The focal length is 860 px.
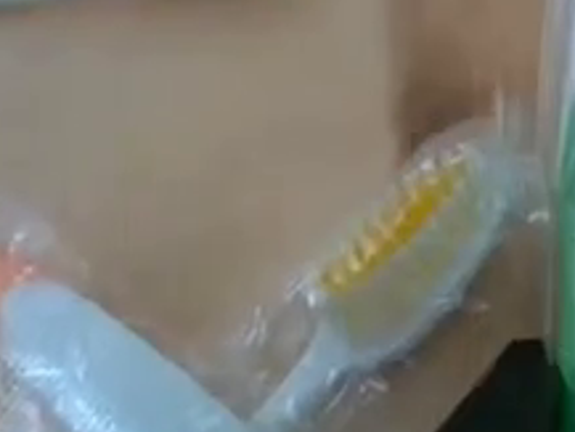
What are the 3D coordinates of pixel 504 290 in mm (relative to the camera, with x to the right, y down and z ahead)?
(26, 9, 99)

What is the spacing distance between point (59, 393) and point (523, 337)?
0.051 meters

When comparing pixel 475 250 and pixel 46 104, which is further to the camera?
pixel 46 104

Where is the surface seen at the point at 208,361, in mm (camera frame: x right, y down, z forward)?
(-8, 16, 100)

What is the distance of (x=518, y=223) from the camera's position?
0.100 m

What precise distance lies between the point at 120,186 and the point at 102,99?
14mm

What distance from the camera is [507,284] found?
0.099 metres

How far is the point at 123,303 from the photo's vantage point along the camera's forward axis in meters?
0.105

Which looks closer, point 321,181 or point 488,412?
point 488,412

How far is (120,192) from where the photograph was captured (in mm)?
112

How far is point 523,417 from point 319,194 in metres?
0.038

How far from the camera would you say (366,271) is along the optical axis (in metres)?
0.097

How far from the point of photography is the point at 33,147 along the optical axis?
0.118m

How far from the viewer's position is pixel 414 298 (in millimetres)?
96

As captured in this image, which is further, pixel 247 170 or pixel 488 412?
pixel 247 170

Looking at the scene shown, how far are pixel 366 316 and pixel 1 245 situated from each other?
0.148 ft

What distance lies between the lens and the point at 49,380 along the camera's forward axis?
3.97 inches

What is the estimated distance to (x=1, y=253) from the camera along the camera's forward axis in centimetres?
11.2

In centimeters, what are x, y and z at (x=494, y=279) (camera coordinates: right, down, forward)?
(2.4, 0.8, 10.0)

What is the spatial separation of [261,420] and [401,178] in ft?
0.103
